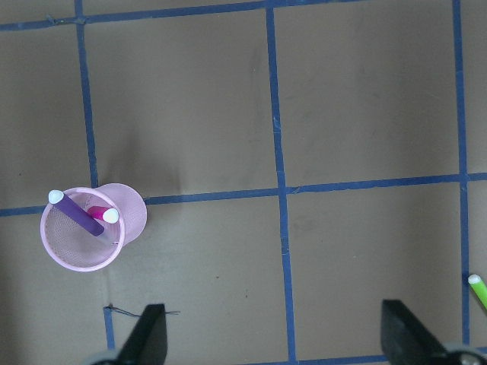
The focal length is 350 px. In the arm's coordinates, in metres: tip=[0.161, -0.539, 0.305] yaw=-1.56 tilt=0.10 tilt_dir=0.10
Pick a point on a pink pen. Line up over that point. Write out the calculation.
Pink pen: at (97, 213)
Spot straight below the gripper: (257, 223)
Offset right in the image ≈ -0.180 m
Offset up in the image ≈ 0.025 m
Image right, in the arm's axes = (cos(yaw), sin(yaw)) = (cos(-1.56), sin(-1.56)) = (0.011, -1.000)
Image up, in the arm's axes = (-sin(yaw), cos(yaw)) = (1.000, 0.011)
Move = offset right * image right + offset up * image up = -0.180 * (0.011, -1.000) + 0.025 * (1.000, 0.011) = (0.023, 0.180) m
Target = tip + move = (0.161, -0.539) + (0.023, 0.180) = (0.184, -0.359) m
Length of the move = sqrt(0.023^2 + 0.180^2) = 0.181 m
Lined up to begin with (within 0.02 m)? 0.181 >= 0.02, so no
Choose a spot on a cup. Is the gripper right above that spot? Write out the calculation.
Cup: at (71, 254)
Spot straight below the gripper: (257, 223)
Offset right in the image ≈ -0.209 m
Offset up in the image ≈ -0.020 m
Image right, in the arm's axes = (cos(yaw), sin(yaw)) = (cos(-1.56), sin(-1.56)) = (0.011, -1.000)
Image up, in the arm's axes = (-sin(yaw), cos(yaw)) = (1.000, 0.011)
Move = offset right * image right + offset up * image up = -0.209 * (0.011, -1.000) + (-0.020) * (1.000, 0.011) = (-0.022, 0.209) m
Target = tip + move = (0.161, -0.539) + (-0.022, 0.209) = (0.139, -0.330) m
Length of the move = sqrt((-0.022)^2 + 0.209^2) = 0.210 m
Lined up (within 0.02 m)? 0.210 >= 0.02, so no
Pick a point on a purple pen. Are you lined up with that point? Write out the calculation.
Purple pen: at (77, 213)
Spot straight below the gripper: (257, 223)
Offset right in the image ≈ -0.194 m
Offset up in the image ≈ 0.027 m
Image right, in the arm's axes = (cos(yaw), sin(yaw)) = (cos(-1.56), sin(-1.56)) = (0.011, -1.000)
Image up, in the arm's axes = (-sin(yaw), cos(yaw)) = (1.000, 0.011)
Move = offset right * image right + offset up * image up = -0.194 * (0.011, -1.000) + 0.027 * (1.000, 0.011) = (0.025, 0.194) m
Target = tip + move = (0.161, -0.539) + (0.025, 0.194) = (0.186, -0.345) m
Length of the move = sqrt(0.025^2 + 0.194^2) = 0.196 m
Lined up (within 0.02 m)? 0.196 >= 0.02, so no
